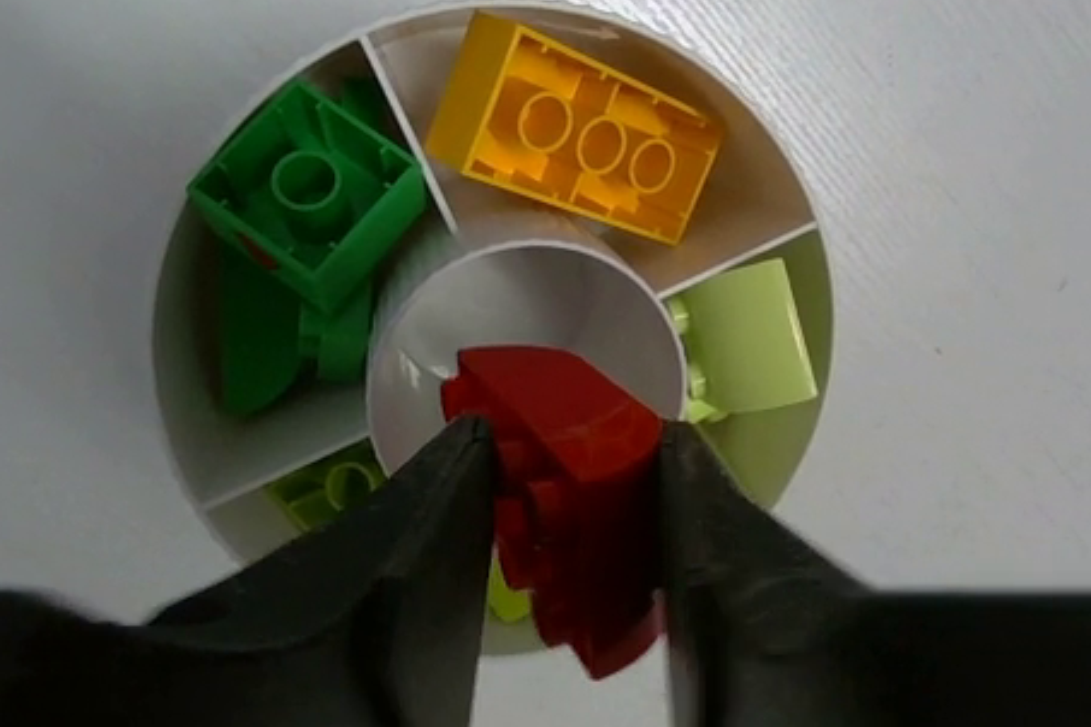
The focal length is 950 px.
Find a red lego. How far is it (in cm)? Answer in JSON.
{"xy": [576, 542], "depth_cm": 12.9}
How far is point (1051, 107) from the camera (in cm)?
31.8
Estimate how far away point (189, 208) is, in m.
0.188
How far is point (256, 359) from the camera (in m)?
0.226
